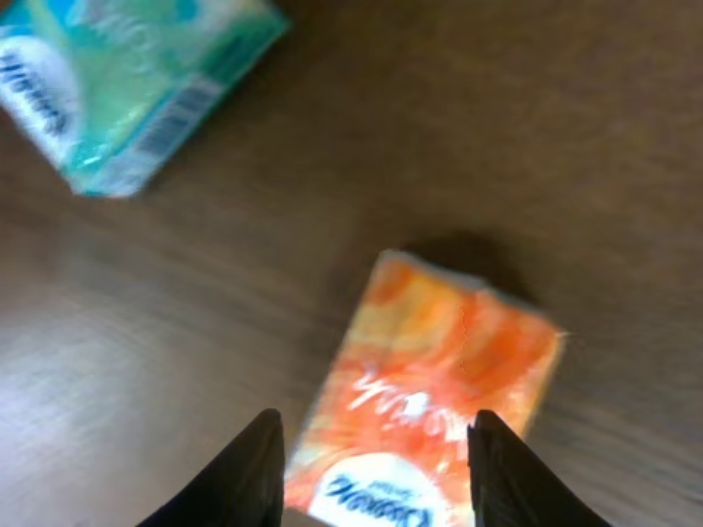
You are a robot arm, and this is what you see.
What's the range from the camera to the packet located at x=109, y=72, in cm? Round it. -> I'd say 13 centimeters.
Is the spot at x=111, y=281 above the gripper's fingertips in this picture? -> Yes.
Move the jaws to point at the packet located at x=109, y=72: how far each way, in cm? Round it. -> Shift 7 centimeters to the left and 6 centimeters up.
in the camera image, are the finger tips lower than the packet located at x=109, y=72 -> Yes.
